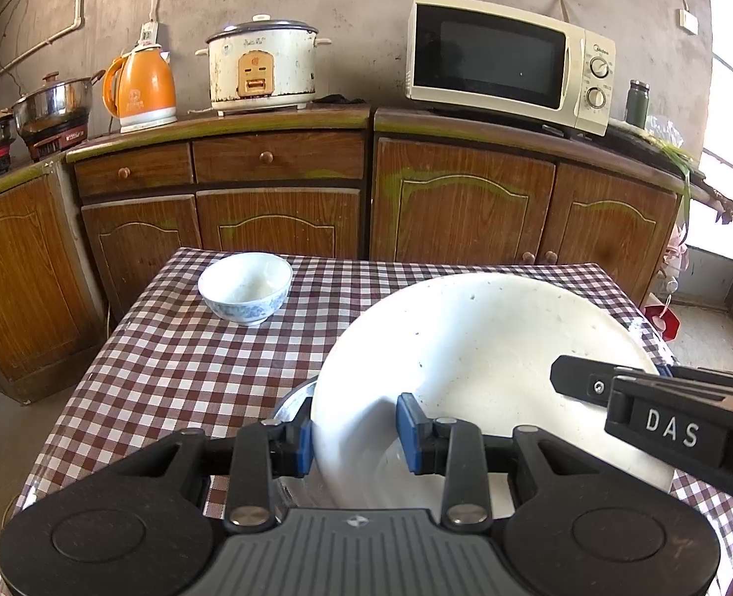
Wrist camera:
- point x=207, y=104 depth value: 104.2 cm.
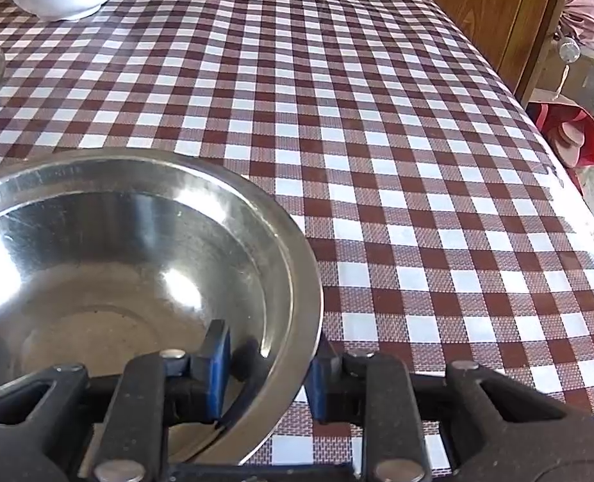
- point x=8, y=109 depth value: 28.9 cm.
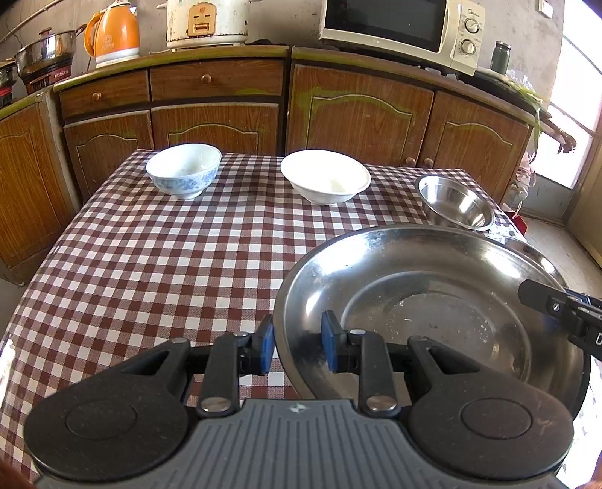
- point x=396, y=64 depth value: 54.7 cm.
